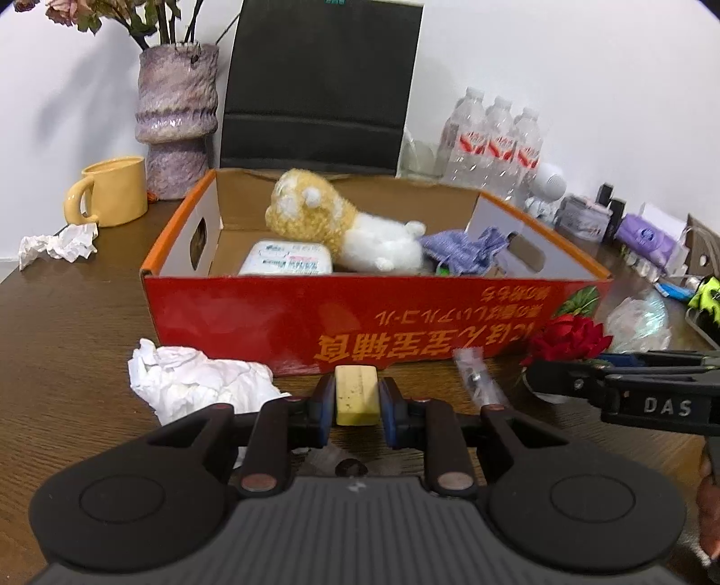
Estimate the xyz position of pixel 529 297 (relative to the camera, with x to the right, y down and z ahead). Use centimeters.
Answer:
(11.1, -0.3, 19.8)

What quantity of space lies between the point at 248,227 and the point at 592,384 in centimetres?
34.8

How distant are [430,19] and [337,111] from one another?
0.28 meters

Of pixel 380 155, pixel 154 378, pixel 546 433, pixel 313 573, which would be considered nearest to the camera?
pixel 313 573

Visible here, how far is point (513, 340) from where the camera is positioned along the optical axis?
8.77 inches

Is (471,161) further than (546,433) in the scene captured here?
Yes

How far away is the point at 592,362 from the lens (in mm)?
154

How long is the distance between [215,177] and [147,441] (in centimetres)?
30.4

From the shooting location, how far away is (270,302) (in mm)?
155

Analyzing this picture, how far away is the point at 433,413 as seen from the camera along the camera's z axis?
9.3 cm

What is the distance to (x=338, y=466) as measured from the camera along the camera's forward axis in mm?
141

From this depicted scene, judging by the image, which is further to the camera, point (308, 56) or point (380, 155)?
point (380, 155)

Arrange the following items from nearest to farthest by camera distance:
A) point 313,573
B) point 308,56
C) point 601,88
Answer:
point 313,573, point 308,56, point 601,88

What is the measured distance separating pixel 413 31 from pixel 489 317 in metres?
0.41

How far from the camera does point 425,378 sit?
0.678ft

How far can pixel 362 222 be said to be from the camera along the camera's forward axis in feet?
0.90

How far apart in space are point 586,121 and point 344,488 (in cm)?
82.8

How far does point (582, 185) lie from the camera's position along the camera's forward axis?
630 mm

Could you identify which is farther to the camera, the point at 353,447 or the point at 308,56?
the point at 308,56

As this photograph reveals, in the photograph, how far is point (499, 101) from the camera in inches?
19.27

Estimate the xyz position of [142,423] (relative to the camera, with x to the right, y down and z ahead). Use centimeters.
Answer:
(-11.5, 6.5, 14.4)

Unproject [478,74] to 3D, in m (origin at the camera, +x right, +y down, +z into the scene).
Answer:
(0.220, -0.415, 0.483)

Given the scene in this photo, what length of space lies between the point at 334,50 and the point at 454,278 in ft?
1.27
